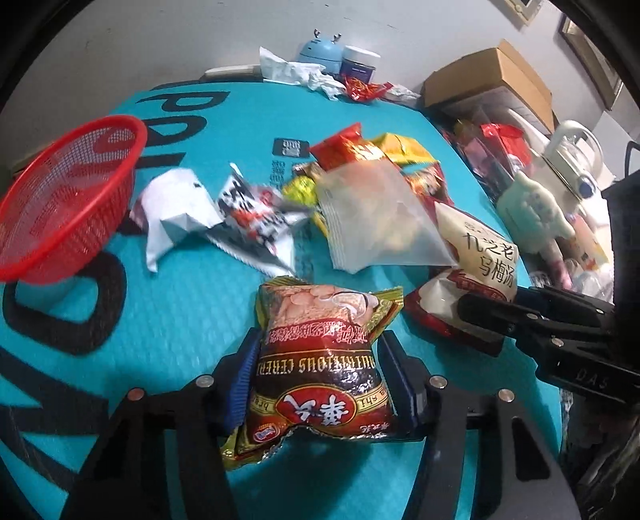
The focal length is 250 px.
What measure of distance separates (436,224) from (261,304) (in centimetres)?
11.6

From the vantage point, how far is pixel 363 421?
70mm

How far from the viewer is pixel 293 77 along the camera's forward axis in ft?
1.09

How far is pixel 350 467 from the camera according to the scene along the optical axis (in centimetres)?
10.0

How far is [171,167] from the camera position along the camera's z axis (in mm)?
186

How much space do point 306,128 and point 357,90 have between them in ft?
0.57

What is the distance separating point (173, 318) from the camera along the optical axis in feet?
0.40

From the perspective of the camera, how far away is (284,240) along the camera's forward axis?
0.15 metres

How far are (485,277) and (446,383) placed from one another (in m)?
0.08

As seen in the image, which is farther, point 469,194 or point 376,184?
point 469,194

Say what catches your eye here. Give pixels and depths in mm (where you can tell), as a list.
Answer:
- kettle [572, 148]
- teal mat [168, 320]: 121 mm
- cardboard box [492, 80]
- white packet [176, 208]: 125 mm
- black-and-white peanut packet [256, 216]: 137 mm
- clear plastic bag [376, 216]

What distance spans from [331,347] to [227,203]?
0.340 ft

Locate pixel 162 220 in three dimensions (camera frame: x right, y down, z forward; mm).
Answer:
(-89, -29, 117)

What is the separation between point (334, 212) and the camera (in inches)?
5.69

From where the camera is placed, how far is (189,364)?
0.11 m

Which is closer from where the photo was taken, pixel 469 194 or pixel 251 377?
pixel 251 377

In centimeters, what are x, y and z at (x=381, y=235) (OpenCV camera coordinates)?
(3.4, -1.9, 13.0)

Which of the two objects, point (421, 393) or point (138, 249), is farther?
point (138, 249)
